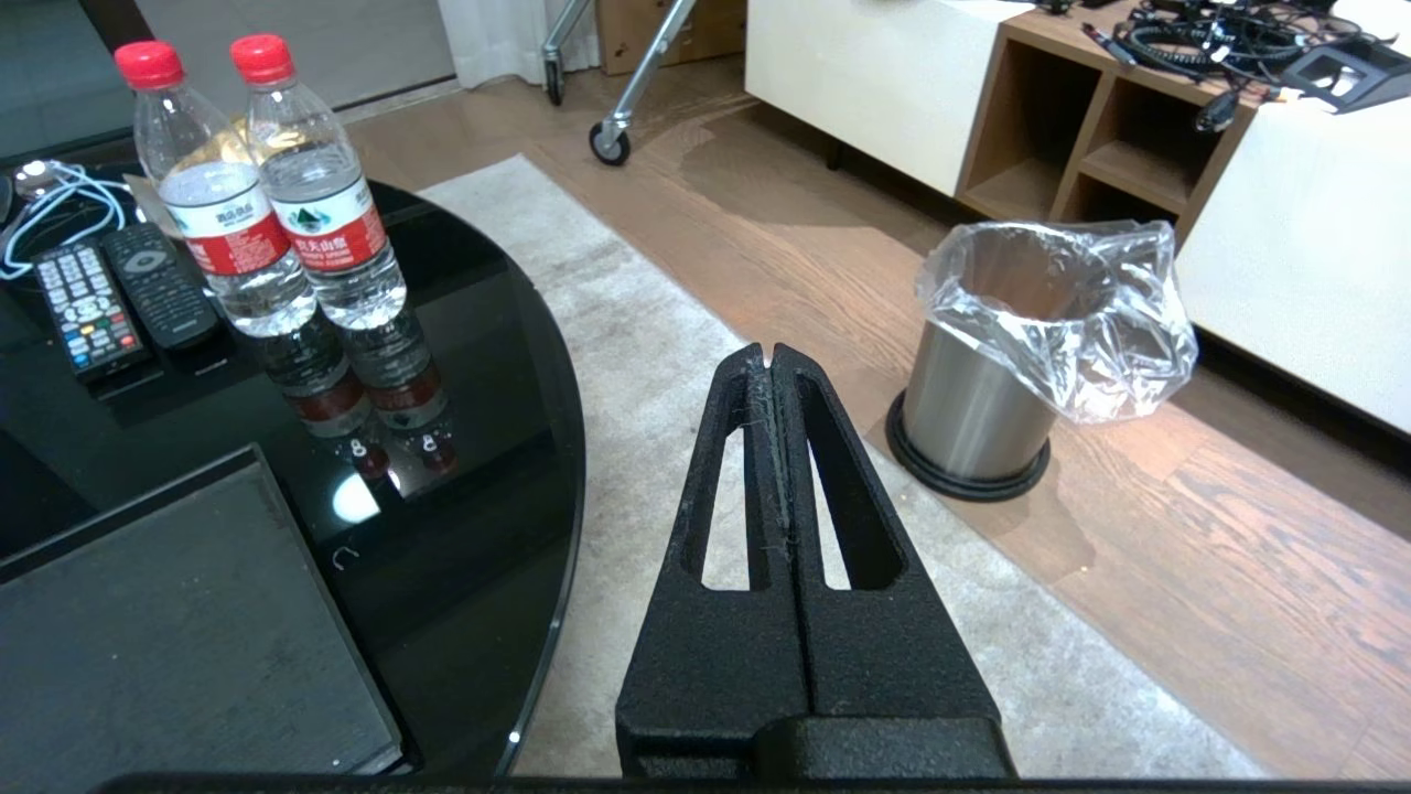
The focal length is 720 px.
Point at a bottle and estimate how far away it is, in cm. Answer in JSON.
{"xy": [198, 163], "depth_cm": 46.0}
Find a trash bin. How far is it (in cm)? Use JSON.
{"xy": [1061, 334], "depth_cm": 77.4}
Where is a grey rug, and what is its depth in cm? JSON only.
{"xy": [1095, 723], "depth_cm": 79.4}
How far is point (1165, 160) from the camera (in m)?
1.070
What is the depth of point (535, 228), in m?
1.490
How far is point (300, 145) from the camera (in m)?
0.459
